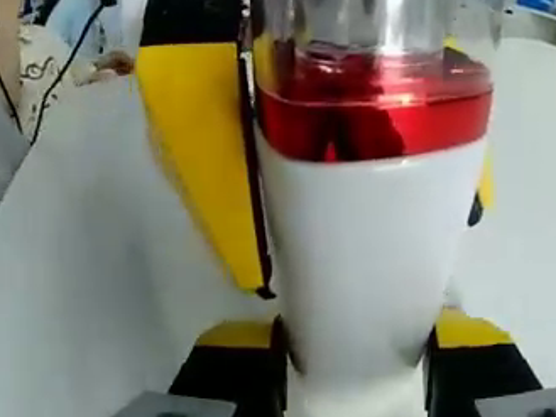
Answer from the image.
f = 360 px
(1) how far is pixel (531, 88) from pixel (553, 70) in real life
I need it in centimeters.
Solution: 18.9 centimeters
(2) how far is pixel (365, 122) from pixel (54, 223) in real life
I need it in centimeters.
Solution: 26.5 centimeters
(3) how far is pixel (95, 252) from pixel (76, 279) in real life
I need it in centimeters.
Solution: 2.4 centimeters
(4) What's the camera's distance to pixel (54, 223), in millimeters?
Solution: 236 millimeters
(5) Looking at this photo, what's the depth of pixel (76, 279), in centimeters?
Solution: 19.3 centimeters
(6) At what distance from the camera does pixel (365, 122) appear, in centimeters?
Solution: 4.9 centimeters
